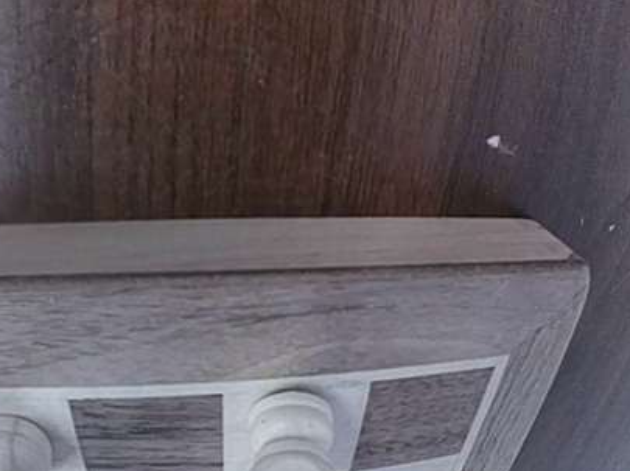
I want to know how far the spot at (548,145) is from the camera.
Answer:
120 millimetres
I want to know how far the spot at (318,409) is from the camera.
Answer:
100 millimetres
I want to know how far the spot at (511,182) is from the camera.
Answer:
122 millimetres
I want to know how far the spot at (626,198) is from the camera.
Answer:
134 millimetres
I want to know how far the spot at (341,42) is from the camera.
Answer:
97 millimetres
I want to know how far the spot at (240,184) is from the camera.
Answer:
106 millimetres
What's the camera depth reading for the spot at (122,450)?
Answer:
99 millimetres
